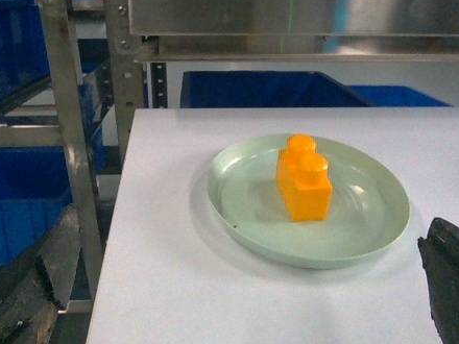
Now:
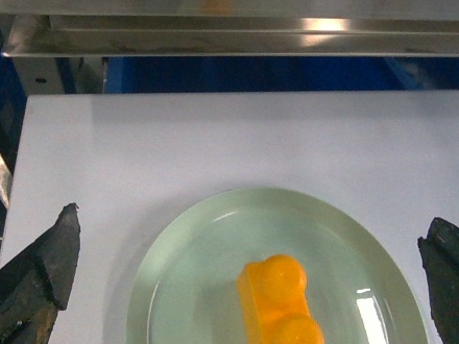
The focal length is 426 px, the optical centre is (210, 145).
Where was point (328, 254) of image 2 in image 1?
[336, 171]
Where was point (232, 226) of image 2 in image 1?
[270, 158]
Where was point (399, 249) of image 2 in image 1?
[387, 174]
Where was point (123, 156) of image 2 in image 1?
[197, 133]
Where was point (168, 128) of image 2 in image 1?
[225, 122]
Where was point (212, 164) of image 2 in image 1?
[255, 136]
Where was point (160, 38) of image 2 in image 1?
[221, 56]
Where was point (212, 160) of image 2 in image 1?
[255, 135]
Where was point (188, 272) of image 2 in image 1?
[243, 175]
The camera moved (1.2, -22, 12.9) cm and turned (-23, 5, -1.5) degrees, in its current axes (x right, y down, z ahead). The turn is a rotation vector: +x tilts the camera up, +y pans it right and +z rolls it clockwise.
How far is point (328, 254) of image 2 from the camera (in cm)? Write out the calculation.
Match in image 1: (336, 171)
Lens distortion: small
Without the rotation = (336, 171) rotated by (23, -5, 1.5) degrees = (304, -2)
Shift in y = -2 - 254 = -256 px
Pixels from centre = -2 - 145 = -147 px
Depth = (focal length * move down - pixels from centre * move ahead) / shift = (426 * (-22) - (-147) * 12.9) / (-256) = (-9372 - (-1896.3)) / (-256) = -7475.7 / (-256) = 29.2 cm
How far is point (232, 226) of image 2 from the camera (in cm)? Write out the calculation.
Match in image 1: (270, 158)
Lens distortion: small
Without the rotation = (270, 158) rotated by (23, -5, 1.5) degrees = (237, -19)
Shift in y = -19 - 226 = -245 px
Pixels from centre = -19 - 145 = -164 px
Depth = (focal length * move down - pixels from centre * move ahead) / shift = (426 * (-22) - (-164) * 12.9) / (-245) = (-9372 - (-2115.6)) / (-245) = -7256.4 / (-245) = 29.6 cm
